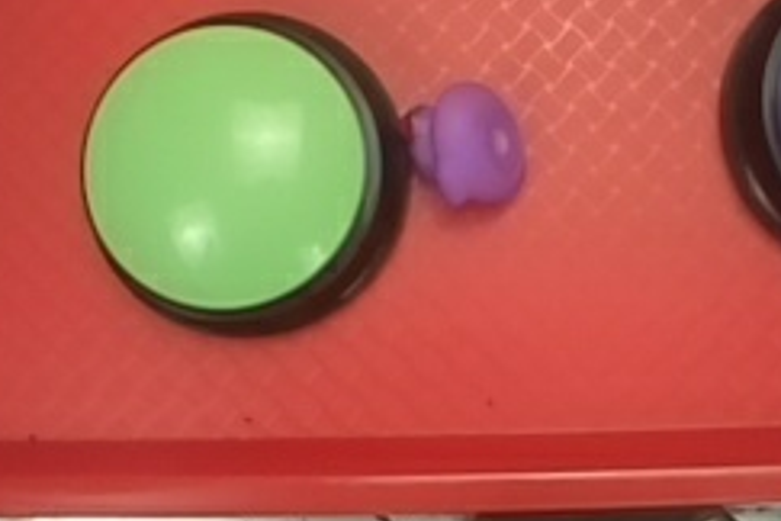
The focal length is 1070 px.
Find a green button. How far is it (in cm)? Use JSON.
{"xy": [242, 175], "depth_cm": 25.7}
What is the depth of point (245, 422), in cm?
29.0
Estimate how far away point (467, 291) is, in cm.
29.4
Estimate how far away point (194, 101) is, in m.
0.257
